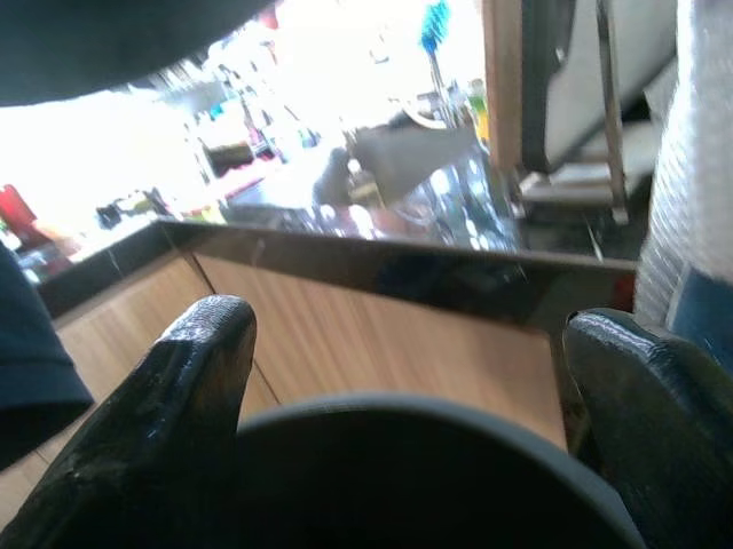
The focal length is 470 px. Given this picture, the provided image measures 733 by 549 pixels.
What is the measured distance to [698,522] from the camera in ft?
0.208

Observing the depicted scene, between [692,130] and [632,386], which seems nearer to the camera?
[632,386]

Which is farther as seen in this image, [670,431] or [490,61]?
[490,61]

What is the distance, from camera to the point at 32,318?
0.207 meters

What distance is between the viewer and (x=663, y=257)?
28.3cm

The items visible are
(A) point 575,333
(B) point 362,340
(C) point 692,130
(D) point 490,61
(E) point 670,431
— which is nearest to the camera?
(E) point 670,431

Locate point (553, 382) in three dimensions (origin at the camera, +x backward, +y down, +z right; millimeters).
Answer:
(-497, 116, 195)

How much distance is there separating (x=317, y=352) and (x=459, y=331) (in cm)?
42.8

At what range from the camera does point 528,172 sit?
0.393 m

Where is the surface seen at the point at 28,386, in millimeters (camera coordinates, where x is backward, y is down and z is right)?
(-190, 46, -141)

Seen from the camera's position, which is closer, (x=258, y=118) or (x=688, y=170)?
(x=688, y=170)

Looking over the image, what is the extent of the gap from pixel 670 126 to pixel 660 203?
0.158ft

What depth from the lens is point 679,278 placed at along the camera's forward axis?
0.280 metres

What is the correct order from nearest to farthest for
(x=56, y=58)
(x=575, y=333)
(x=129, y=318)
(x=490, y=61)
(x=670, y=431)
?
(x=670, y=431) < (x=575, y=333) < (x=56, y=58) < (x=490, y=61) < (x=129, y=318)

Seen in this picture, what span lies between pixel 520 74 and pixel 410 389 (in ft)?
1.732

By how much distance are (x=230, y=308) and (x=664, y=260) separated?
0.928 ft

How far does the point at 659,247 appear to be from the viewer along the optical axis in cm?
28.0

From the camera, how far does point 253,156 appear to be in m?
1.399

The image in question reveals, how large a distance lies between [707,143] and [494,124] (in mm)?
220

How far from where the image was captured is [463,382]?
24.70 inches

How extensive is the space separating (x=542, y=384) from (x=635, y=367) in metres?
0.472

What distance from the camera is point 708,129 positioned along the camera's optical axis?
194 mm

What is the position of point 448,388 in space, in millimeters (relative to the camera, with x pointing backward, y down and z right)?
(-664, 163, 110)
